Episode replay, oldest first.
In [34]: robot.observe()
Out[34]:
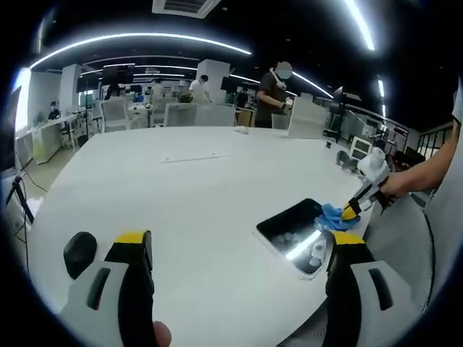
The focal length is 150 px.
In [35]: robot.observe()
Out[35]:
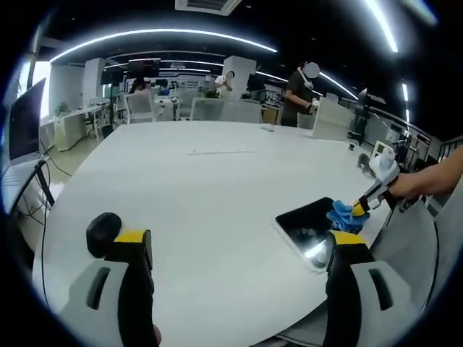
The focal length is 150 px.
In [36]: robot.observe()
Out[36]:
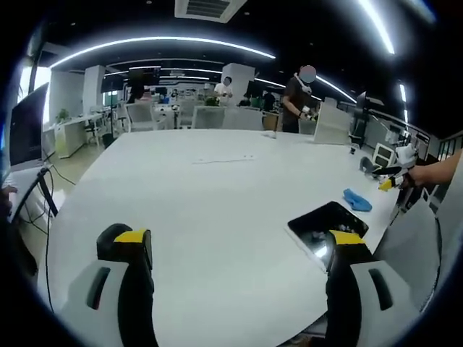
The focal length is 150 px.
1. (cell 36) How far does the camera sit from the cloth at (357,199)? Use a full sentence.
From where the picture was taken, the cloth at (357,199) is about 0.42 m away.
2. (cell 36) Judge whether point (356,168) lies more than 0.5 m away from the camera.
Yes
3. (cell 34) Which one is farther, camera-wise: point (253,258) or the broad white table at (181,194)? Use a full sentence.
From the camera's viewpoint, the farther of point (253,258) and the broad white table at (181,194) is the broad white table at (181,194).
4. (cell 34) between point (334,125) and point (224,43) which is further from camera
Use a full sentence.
Between point (224,43) and point (334,125), the one that lies farther from the camera is point (224,43).
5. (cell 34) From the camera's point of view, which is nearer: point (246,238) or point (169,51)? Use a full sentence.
Weighing point (246,238) against point (169,51) for camera distance, the nearer is point (246,238).
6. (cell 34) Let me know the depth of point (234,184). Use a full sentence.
Point (234,184) sits 0.48 m from the camera.
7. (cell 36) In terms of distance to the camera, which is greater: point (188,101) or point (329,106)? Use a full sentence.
Seen from the camera, of point (188,101) and point (329,106) the further one is point (188,101).
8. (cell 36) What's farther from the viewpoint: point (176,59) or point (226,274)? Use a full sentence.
Of point (176,59) and point (226,274), the one farther from the camera is point (176,59).
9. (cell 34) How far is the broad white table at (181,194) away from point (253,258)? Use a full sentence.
The actual distance between the broad white table at (181,194) and point (253,258) is close to 0.25 m.
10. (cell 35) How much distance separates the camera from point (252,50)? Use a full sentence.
In camera coordinates, point (252,50) has a depth of 4.30 m.
